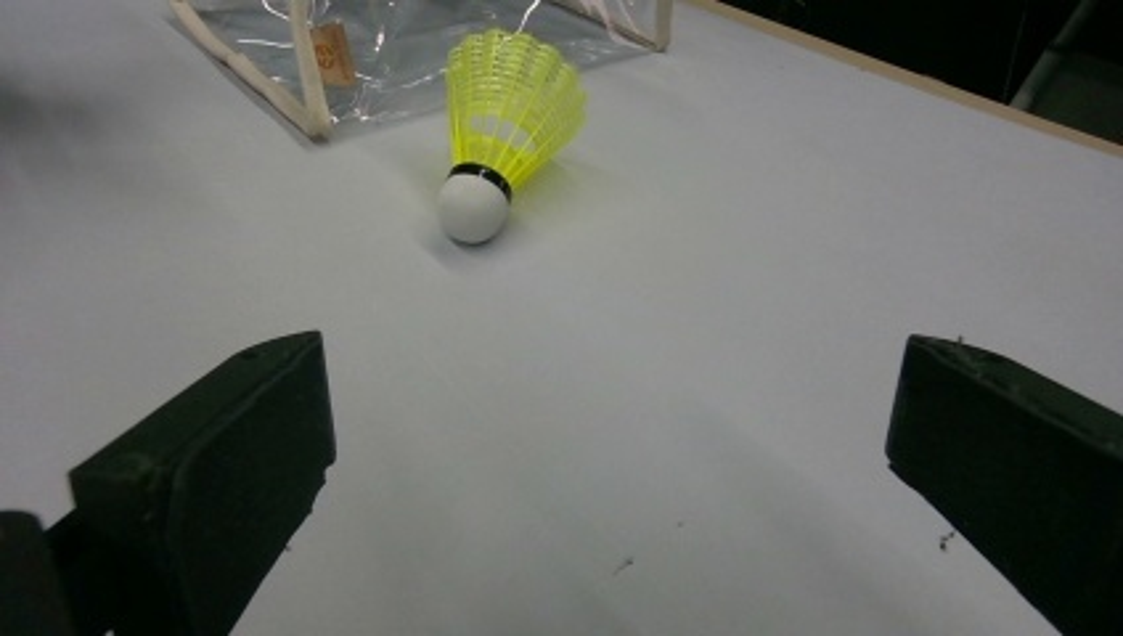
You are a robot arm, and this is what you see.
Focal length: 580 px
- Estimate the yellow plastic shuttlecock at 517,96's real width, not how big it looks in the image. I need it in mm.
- Around 50 mm, I'd say.
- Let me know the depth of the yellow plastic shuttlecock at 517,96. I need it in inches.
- 8.9 in or so.
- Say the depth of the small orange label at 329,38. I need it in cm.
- Depth: 28.1 cm.
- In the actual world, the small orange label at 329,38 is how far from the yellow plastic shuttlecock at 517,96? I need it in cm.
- About 12.1 cm apart.
